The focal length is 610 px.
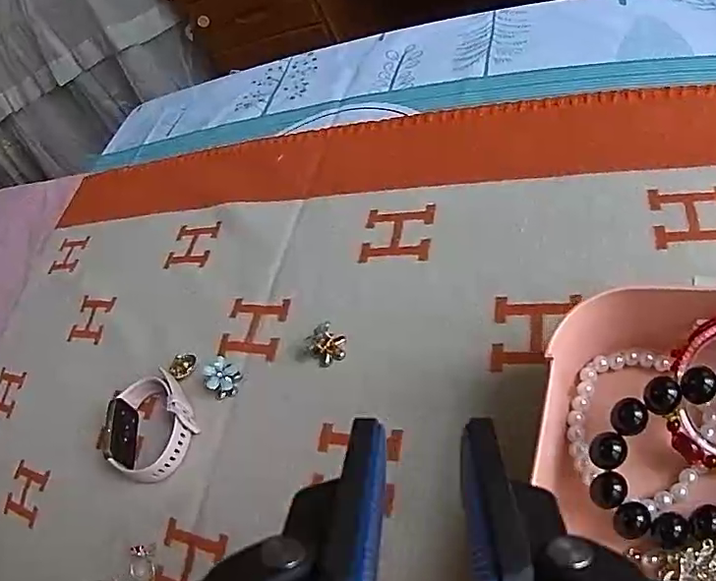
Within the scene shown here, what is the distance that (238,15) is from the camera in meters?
1.262

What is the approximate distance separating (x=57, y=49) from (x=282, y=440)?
4.718 ft

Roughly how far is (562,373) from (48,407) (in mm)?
374

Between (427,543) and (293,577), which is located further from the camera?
(427,543)

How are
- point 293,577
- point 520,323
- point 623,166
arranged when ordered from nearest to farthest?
point 293,577
point 520,323
point 623,166

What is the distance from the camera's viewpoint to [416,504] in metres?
0.260

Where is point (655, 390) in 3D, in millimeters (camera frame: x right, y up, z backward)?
(112, -39, -206)

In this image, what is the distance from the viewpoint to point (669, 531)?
19.2 centimetres

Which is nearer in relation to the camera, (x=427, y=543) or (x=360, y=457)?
(x=360, y=457)

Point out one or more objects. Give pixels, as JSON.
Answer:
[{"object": "black bead bracelet", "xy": [714, 384]}]

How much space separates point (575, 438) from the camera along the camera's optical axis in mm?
237

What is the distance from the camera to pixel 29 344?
0.476 meters

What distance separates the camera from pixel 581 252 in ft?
0.993

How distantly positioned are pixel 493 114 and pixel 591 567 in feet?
1.209

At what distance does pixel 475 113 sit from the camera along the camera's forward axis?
0.405 m

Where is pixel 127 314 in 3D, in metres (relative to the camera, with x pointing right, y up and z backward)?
(-0.176, -0.018, -0.436)

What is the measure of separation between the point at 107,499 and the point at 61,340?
17.2 centimetres

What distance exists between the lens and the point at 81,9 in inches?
48.24
